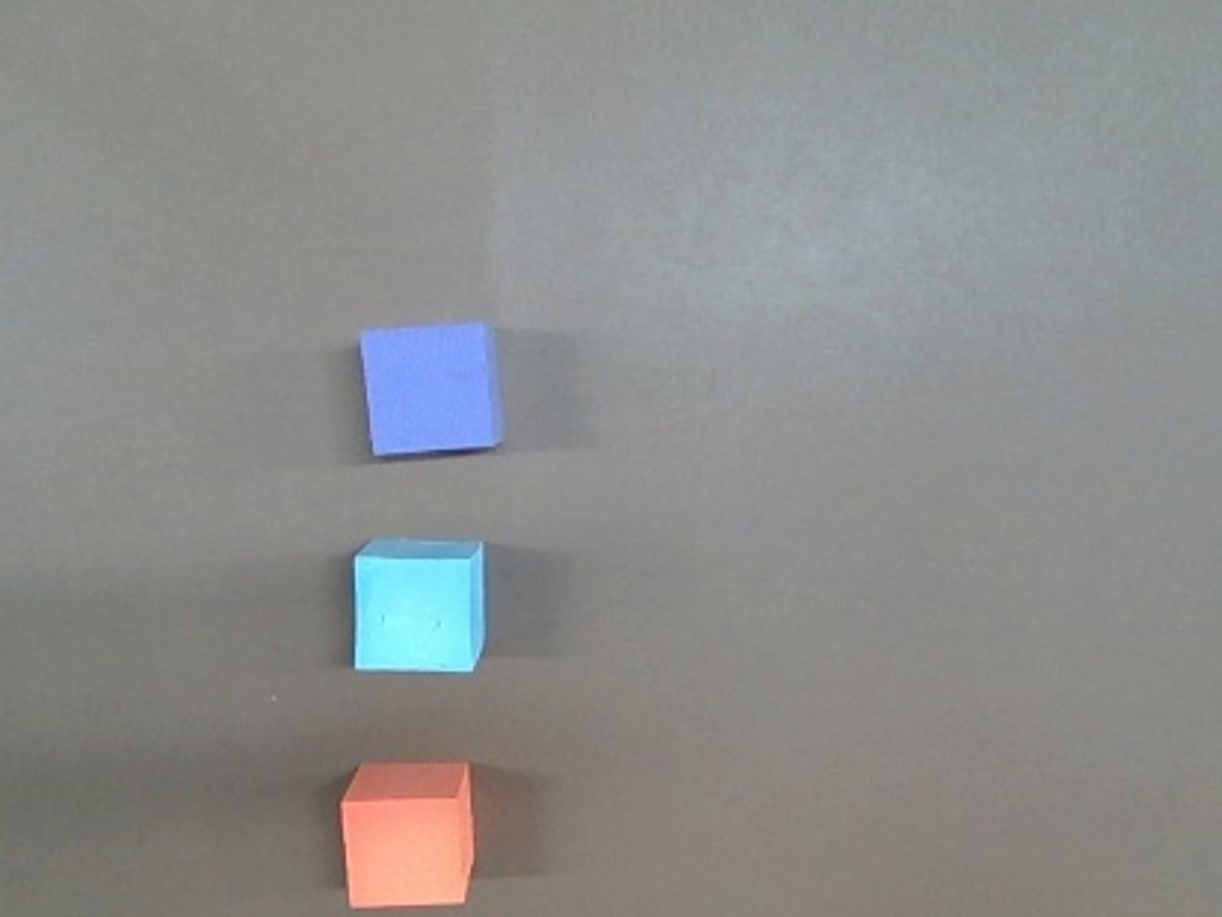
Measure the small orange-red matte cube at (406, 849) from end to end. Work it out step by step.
True size ≈ 7.5 cm
Endpoints: (406, 764), (406, 903)
Size in the image = 903 − 764 = 139 px
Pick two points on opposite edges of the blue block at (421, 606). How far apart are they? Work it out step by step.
True size ≈ 6.4 cm
Endpoints: (356, 606), (483, 606)
Size in the image = 483 − 356 = 127 px
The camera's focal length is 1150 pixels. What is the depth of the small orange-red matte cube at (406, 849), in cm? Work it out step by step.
Distance from the camera = focal length × true size ÷ size in the image = 1150 × 7.5 ÷ 139 = 62.1 cm
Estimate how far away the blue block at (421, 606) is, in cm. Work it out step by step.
Distance from the camera = focal length × true size ÷ size in the image = 1150 × 6.4 ÷ 127 = 58.0 cm
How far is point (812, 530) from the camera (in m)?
0.626
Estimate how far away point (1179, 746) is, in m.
0.654
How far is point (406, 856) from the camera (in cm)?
60.2
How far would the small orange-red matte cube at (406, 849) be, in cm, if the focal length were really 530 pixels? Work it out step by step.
Distance from the camera = focal length × true size ÷ size in the image = 530 × 7.5 ÷ 139 = 28.6 cm
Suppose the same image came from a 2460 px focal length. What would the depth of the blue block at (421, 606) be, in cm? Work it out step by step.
Distance from the camera = focal length × true size ÷ size in the image = 2460 × 6.4 ÷ 127 = 124.0 cm
